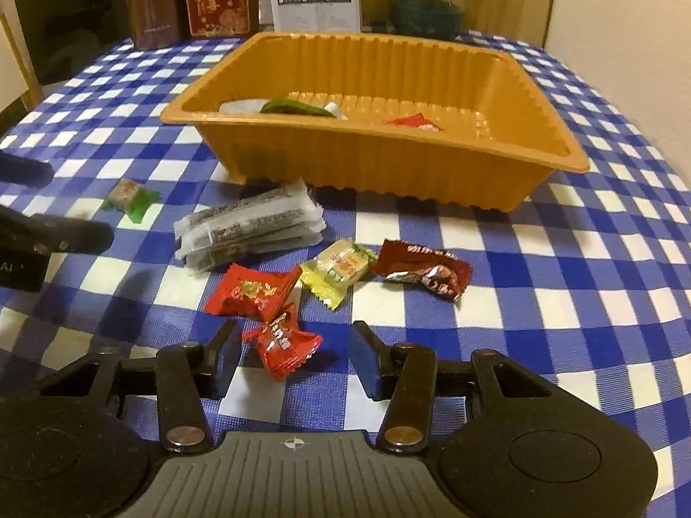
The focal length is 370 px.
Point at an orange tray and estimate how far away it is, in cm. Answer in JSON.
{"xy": [320, 70], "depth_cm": 35.7}
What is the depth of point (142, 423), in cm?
14.1
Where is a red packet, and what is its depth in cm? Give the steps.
Position in the image: (246, 291)
Edges: (251, 317), (253, 270)
Size in pixels = sqrt((253 - 251)^2 + (317 - 270)^2) = 47 px
Real size: about 2.5 cm
Distance from the camera = focal length * real size / size in pixels = 370 * 2.5 / 47 = 19.7 cm
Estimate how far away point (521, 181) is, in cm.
20.0
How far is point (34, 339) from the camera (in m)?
0.17
